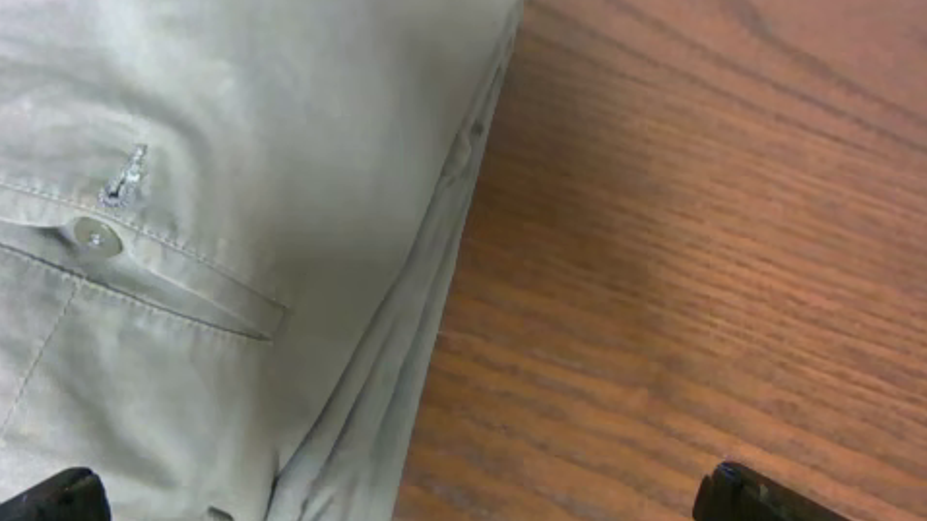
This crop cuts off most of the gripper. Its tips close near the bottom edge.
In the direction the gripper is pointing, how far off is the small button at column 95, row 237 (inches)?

The small button at column 95, row 237 is 4.3 inches ahead.

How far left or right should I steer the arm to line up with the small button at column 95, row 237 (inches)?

Close to 3.7 inches left.

